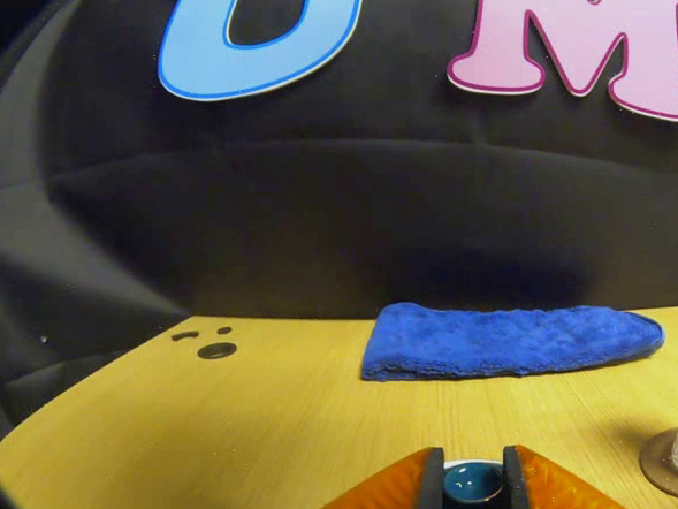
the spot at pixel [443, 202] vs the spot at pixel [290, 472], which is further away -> The spot at pixel [443, 202].
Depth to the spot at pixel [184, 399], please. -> 0.330 m.
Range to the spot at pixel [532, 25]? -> 0.318 m.
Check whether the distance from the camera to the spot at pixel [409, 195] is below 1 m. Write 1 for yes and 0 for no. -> 1
